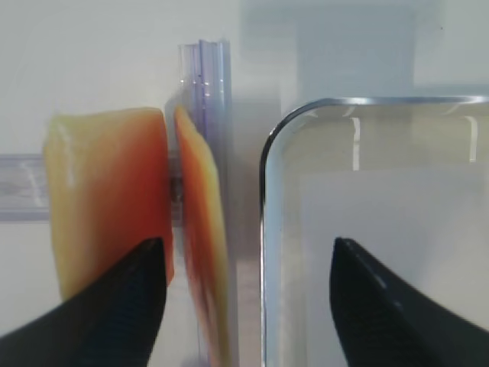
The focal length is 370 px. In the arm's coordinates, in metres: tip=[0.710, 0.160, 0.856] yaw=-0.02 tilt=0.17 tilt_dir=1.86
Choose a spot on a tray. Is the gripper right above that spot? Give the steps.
Tray: pixel (387, 173)
Going straight down, the gripper lands at: (252, 195)
Error right in the picture ≈ 0.064 m
Error up in the picture ≈ 0.011 m
Picture right, in the arm's axes = (cos(yaw), sin(yaw)) = (cos(-0.02), sin(-0.02)) = (1.000, -0.020)
Picture up, in the arm's axes = (-sin(yaw), cos(yaw)) = (0.020, 1.000)
Move = error right × picture right + error up × picture up = 0.064 × (1.000, -0.020) + 0.011 × (0.020, 1.000) = (0.064, 0.010) m
Goal = tip + move = (0.710, 0.160) + (0.064, 0.010) = (0.774, 0.170) m
Length of the move = √(0.064² + 0.010²) = 0.065 m
Lined up (within 0.02 m)? 0.065 ≥ 0.02, so no
